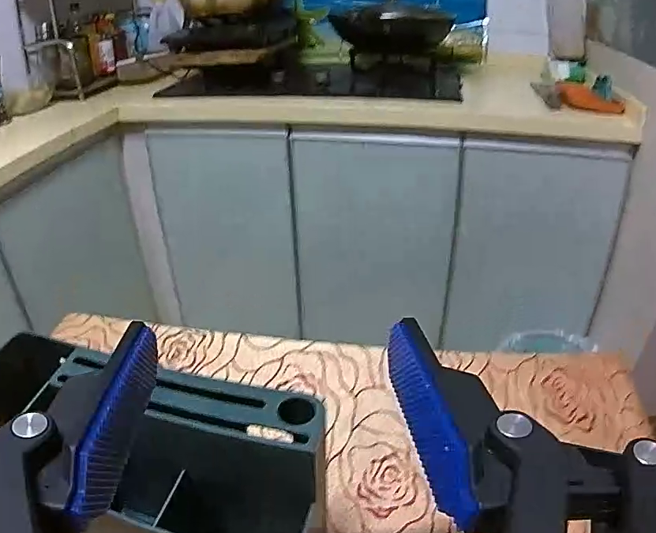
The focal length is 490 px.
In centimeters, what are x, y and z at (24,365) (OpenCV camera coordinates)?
(-20.0, 7.2, 27.6)

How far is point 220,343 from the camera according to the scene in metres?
0.51

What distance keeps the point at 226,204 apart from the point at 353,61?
1.646ft

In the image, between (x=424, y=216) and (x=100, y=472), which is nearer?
(x=100, y=472)

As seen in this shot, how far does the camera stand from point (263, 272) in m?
1.22

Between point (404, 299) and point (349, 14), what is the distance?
2.237 feet

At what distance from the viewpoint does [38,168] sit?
0.84 m

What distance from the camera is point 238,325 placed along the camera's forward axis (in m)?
1.35

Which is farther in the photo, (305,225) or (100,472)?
(305,225)

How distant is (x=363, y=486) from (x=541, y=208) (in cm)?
79.2

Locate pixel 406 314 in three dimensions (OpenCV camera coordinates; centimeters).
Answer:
(19.5, 12.0, 118.9)

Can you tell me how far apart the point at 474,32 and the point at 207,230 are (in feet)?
3.17

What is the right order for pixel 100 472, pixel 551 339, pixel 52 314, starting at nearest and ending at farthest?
1. pixel 100 472
2. pixel 52 314
3. pixel 551 339

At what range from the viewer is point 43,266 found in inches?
35.35

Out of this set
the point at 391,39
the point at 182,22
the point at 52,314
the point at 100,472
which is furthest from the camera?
the point at 182,22

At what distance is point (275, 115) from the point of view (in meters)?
0.99

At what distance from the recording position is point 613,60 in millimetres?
957

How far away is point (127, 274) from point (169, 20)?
86.2cm

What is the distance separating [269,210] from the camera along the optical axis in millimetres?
1117

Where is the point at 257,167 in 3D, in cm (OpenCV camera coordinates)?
(-15.6, -21.9, 106.1)

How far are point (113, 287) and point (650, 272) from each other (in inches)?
48.35

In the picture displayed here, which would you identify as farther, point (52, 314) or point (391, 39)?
point (391, 39)

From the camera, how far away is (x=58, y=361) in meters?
0.28
